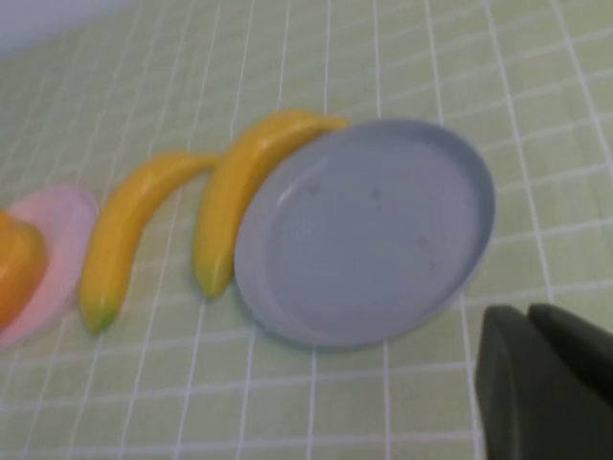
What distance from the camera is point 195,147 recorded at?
0.56 metres

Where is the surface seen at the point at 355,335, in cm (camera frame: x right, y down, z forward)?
(3.6, 6.2, 35.8)

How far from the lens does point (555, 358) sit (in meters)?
0.09

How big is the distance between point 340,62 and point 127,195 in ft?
0.76

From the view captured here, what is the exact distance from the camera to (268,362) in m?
0.38

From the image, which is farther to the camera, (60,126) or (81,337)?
(60,126)

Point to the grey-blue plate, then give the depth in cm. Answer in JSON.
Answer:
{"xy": [364, 230], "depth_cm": 40.8}

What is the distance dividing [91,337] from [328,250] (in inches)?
8.05

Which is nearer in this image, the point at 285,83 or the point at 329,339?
the point at 329,339

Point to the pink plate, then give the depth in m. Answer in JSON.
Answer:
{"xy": [62, 240], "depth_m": 0.526}

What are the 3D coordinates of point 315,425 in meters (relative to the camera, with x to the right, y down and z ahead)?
(0.010, 0.112, 0.345)

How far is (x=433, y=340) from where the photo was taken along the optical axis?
0.34 m

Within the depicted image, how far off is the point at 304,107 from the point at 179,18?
26.4 centimetres

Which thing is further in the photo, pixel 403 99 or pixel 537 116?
pixel 403 99

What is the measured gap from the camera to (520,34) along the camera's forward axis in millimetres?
454

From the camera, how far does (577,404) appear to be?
78 millimetres

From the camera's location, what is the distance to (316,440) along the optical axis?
13.36 inches

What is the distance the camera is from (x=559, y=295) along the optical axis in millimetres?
325

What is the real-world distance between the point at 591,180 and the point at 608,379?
30.4 cm
